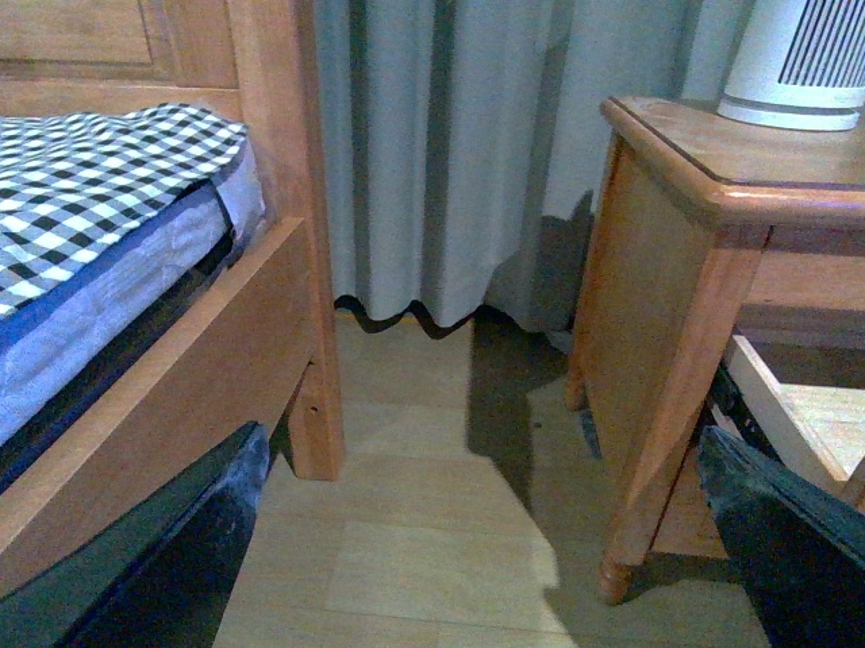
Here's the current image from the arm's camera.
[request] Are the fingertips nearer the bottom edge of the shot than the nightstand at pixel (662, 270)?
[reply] yes
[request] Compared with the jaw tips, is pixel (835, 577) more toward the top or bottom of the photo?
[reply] bottom
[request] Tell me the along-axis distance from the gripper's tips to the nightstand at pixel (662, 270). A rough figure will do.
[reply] 0.35 metres
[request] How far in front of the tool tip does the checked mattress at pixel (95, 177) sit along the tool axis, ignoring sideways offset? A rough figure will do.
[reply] 0.26 metres
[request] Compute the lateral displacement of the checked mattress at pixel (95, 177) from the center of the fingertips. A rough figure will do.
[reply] left 0.22 metres
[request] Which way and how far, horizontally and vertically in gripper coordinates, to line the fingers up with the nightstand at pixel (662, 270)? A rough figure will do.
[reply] right 0.19 metres / down 0.12 metres
